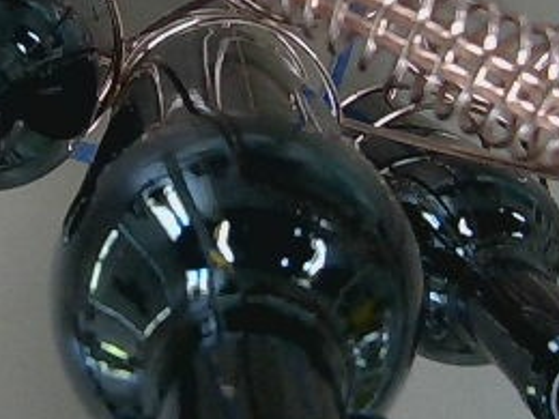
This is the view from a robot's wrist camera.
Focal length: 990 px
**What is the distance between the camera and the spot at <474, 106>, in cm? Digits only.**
16.1

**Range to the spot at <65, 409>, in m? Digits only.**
0.500

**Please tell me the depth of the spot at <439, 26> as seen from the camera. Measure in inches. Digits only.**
6.2

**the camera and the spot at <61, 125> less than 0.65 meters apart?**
yes

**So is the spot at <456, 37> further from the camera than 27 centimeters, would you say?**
no

